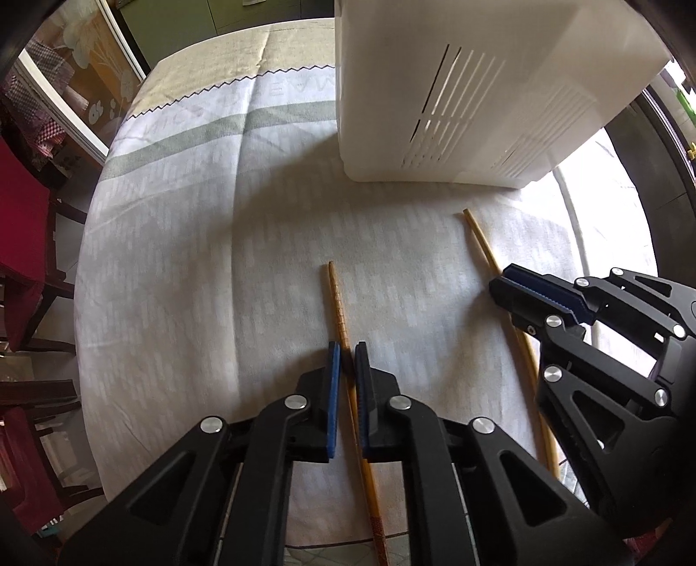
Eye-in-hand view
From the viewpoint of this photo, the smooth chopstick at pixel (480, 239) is one hundred forty-two millimetres away.
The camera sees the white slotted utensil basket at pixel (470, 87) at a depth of seventy-one millimetres.
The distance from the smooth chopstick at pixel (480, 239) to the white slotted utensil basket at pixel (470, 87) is ninety-two millimetres.
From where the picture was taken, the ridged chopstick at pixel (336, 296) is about one hundred thirty-three millimetres away.
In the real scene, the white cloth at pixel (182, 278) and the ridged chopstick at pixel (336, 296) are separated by eighty-nine millimetres, point to point.
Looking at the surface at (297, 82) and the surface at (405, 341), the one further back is the surface at (297, 82).
